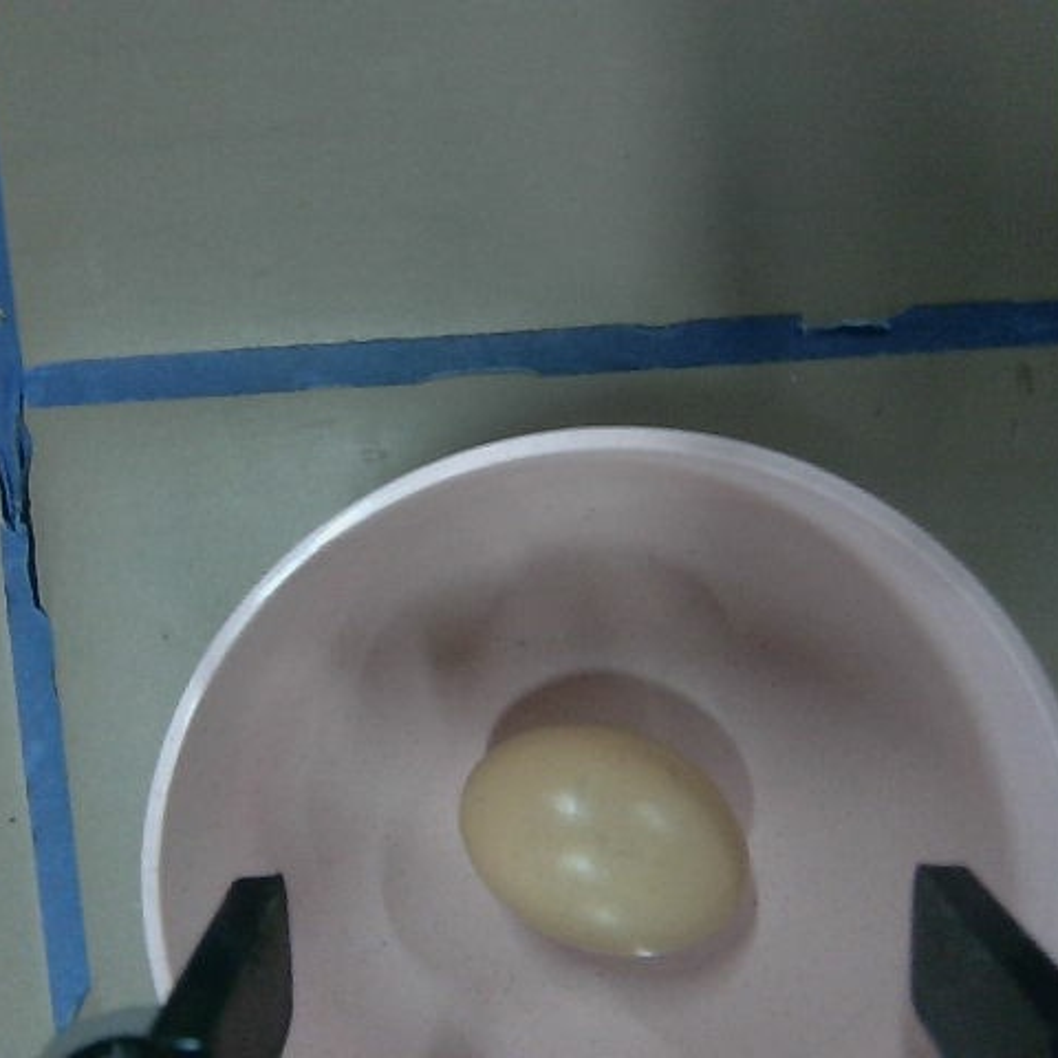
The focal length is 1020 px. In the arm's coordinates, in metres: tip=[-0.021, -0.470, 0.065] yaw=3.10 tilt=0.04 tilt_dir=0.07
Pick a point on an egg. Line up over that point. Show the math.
Egg: at (611, 847)
Going straight down, the gripper lands at: (585, 811)
Error right in the image ≈ 0.004 m
Error up in the image ≈ -0.006 m
Image right, in the arm's axes = (cos(yaw), sin(yaw)) = (cos(3.10), sin(3.10)) = (-0.999, 0.042)
Image up, in the arm's axes = (-sin(yaw), cos(yaw)) = (-0.042, -0.999)
Move = error right × image right + error up × image up = 0.004 × (-0.999, 0.042) + (-0.006) × (-0.042, -0.999) = (-0.004, 0.006) m
Goal = tip + move = (-0.021, -0.470) + (-0.004, 0.006) = (-0.025, -0.464) m
Distance to move = √((-0.004)² + 0.006²) = 0.007 m
Lined up to begin with (within 0.02 m)? 0.007 < 0.02, so yes
